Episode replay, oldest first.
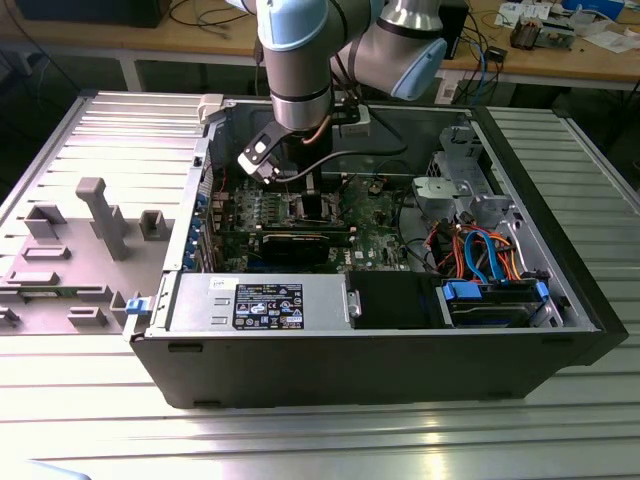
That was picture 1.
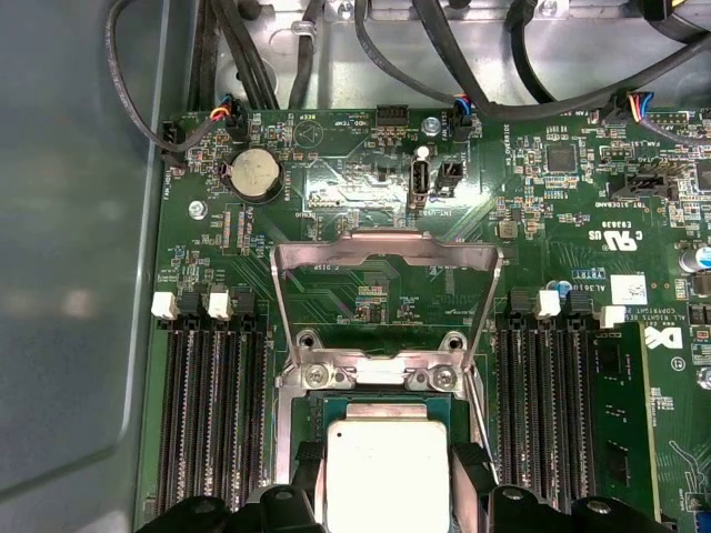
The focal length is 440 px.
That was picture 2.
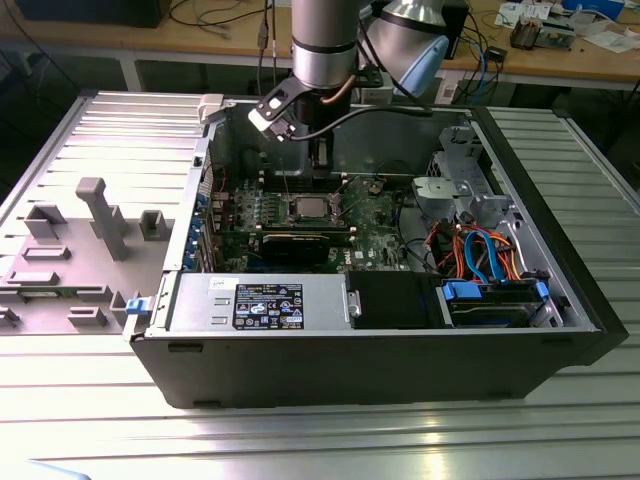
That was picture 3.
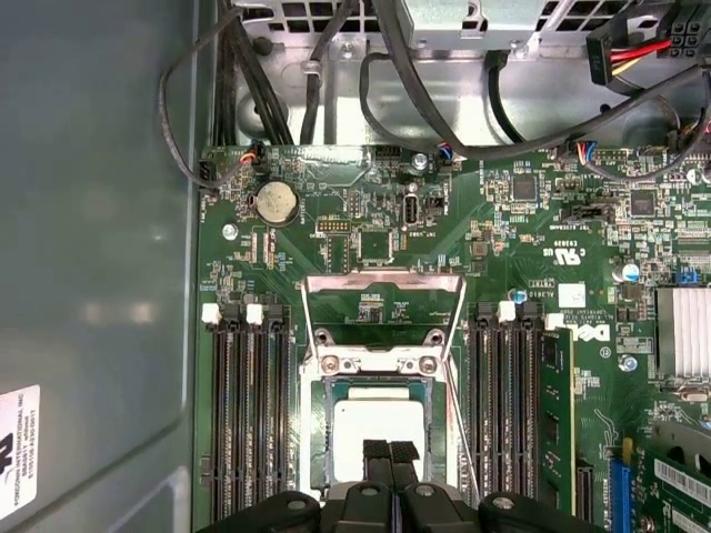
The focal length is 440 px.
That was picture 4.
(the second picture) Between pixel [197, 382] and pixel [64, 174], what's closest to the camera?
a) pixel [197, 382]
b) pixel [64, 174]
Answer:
b) pixel [64, 174]
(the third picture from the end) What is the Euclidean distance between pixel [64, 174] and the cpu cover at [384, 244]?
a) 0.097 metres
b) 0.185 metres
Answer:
a) 0.097 metres
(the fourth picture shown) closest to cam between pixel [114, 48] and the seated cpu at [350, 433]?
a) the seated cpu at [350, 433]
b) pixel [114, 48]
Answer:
b) pixel [114, 48]
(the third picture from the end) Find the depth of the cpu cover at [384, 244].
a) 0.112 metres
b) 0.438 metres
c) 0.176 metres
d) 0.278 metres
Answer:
a) 0.112 metres
